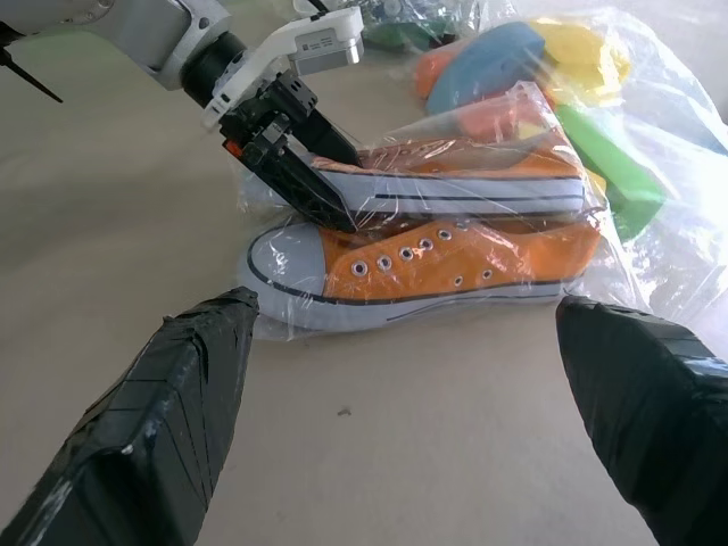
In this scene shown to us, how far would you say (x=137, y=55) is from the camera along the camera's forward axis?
27.1cm

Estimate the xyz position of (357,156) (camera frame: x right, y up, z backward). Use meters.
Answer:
(-0.001, 0.087, -0.330)

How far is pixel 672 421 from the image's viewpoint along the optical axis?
6.5cm

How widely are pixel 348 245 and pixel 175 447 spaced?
0.762 feet

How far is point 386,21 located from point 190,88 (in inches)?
13.25

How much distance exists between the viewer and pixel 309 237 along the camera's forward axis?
292 millimetres

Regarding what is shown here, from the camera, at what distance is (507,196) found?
1.018ft

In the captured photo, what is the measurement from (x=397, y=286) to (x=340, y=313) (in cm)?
4.0

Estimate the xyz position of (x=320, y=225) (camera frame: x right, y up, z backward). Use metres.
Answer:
(-0.026, 0.033, -0.297)

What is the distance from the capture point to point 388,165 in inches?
12.28

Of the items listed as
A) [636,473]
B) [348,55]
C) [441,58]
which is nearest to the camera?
[636,473]

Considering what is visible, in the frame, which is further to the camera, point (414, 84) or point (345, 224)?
point (414, 84)

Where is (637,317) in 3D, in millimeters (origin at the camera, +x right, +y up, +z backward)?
(49, -7, -78)

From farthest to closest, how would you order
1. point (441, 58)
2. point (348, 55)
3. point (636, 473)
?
point (441, 58) > point (348, 55) > point (636, 473)

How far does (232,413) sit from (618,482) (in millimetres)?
71

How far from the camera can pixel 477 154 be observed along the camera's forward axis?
338mm

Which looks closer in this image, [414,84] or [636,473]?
[636,473]

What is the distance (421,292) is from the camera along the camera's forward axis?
0.293 metres

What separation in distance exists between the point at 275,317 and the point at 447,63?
0.354 metres

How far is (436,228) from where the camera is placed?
302 mm

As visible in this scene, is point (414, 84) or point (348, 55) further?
point (414, 84)

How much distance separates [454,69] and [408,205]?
0.243 meters

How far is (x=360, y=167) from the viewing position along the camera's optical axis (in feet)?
1.061
